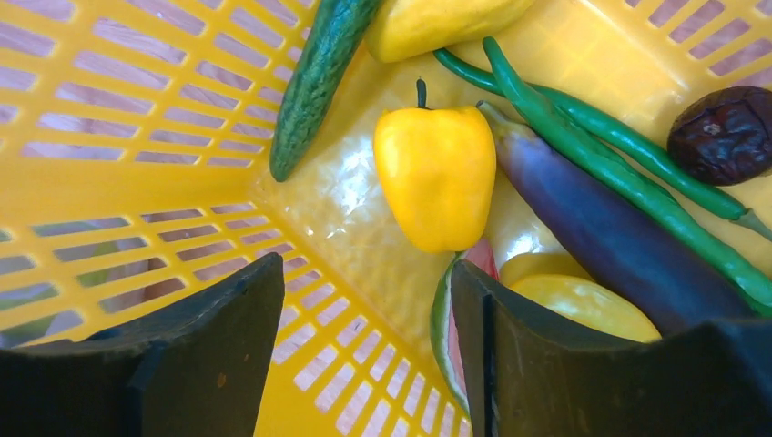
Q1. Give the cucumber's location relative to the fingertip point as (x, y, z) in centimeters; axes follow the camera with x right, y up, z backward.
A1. (-3.4, 9.9, -8.0)

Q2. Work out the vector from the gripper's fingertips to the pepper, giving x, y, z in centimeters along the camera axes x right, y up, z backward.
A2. (3.5, 4.1, -6.0)

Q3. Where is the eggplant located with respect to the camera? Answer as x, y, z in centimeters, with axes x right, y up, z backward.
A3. (12.6, -0.6, -21.3)

